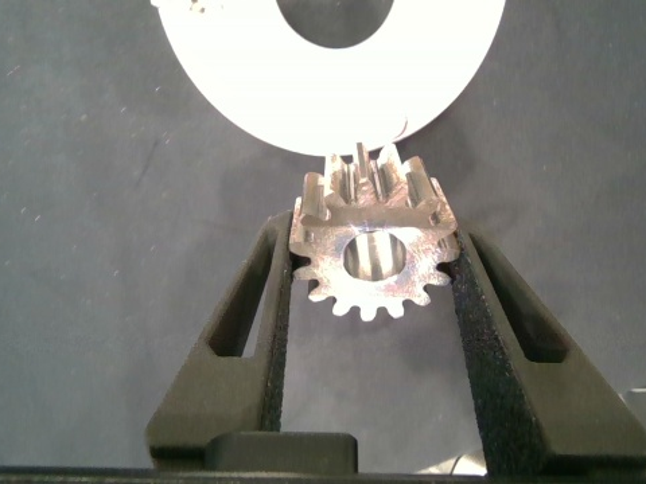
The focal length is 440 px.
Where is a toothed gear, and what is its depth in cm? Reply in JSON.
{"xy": [373, 227], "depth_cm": 10.3}
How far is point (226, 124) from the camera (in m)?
0.19
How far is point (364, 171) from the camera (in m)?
0.11
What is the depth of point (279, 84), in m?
0.18
